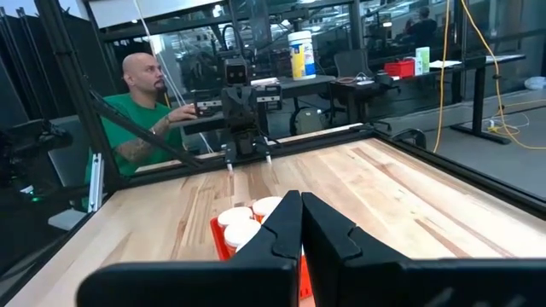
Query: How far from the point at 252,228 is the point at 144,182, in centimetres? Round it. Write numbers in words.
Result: Fifty-three centimetres
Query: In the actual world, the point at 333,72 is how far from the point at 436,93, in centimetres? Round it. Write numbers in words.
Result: One hundred thirty-eight centimetres
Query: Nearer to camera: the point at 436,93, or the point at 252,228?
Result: The point at 252,228
